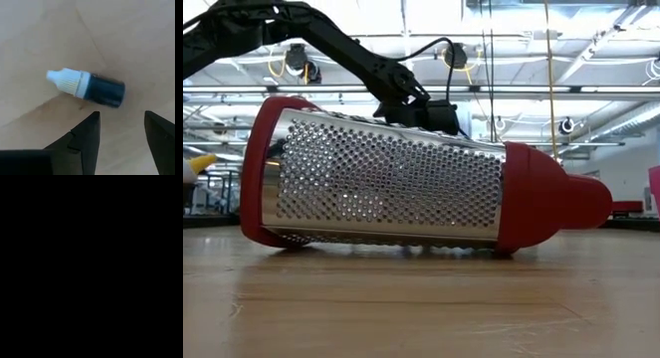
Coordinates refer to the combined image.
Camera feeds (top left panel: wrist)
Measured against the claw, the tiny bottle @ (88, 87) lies left.
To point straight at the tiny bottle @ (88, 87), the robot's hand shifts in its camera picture up.
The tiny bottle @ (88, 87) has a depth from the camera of 97 mm.
